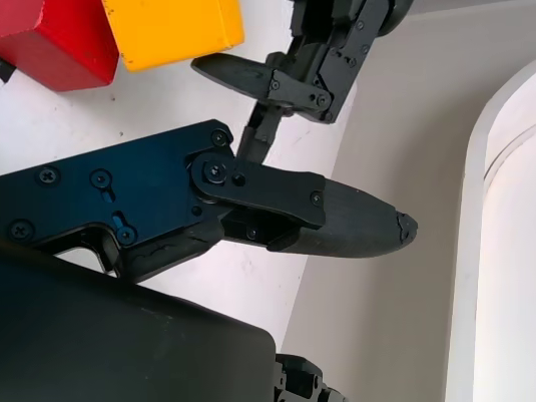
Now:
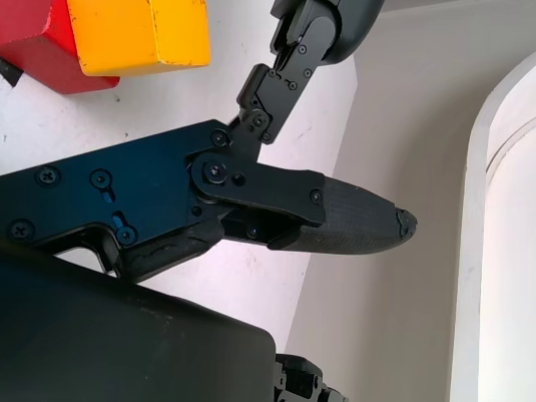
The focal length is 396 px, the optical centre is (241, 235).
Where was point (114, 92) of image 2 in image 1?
[109, 91]
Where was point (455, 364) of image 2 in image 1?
[450, 371]
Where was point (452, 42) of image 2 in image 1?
[452, 48]
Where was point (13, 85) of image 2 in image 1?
[5, 81]
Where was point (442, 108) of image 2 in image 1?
[441, 114]
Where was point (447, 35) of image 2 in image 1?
[447, 41]
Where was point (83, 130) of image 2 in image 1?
[77, 129]
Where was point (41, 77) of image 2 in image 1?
[34, 74]
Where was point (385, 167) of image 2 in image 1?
[383, 172]
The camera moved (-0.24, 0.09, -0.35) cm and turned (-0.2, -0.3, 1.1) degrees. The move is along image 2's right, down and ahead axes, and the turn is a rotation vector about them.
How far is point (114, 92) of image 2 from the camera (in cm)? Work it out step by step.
Match in image 1: (109, 91)
Lens distortion: small
Without the rotation = (109, 91) rotated by (0.2, 0.3, -1.1) degrees = (108, 92)
Parallax in x = 108 - 114 = -6 px, too small to triangulate
Estimated depth: about 28.8 cm
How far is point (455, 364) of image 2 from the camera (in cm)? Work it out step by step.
Match in image 1: (450, 371)
Lens distortion: small
Without the rotation = (450, 371) rotated by (0.2, 0.3, -1.1) degrees = (455, 366)
Parallax in y = 366 - 364 = 2 px, too small to triangulate
Estimated depth: about 58.7 cm
